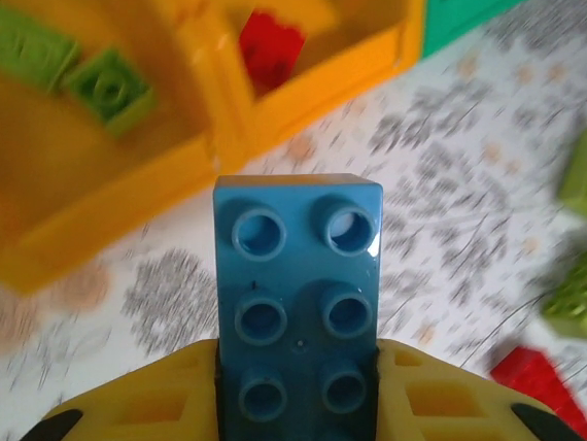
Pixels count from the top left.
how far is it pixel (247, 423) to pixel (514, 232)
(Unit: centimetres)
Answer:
Estimated: 25.0 centimetres.
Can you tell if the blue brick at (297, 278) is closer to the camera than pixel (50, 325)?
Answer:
Yes.
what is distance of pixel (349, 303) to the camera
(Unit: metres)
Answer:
The camera is 0.080 metres from pixel (349, 303).
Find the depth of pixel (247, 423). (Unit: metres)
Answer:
The camera is 0.080 metres from pixel (247, 423).
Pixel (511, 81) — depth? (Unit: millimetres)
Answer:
Approximately 287 millimetres.
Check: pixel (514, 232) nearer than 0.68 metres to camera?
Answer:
Yes.
